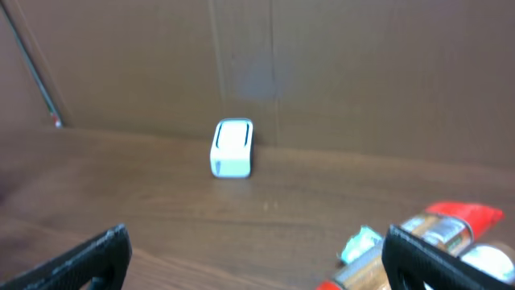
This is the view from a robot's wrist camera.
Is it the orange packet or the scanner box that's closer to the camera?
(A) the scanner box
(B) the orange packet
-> B
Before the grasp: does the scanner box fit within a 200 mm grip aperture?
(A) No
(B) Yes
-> B
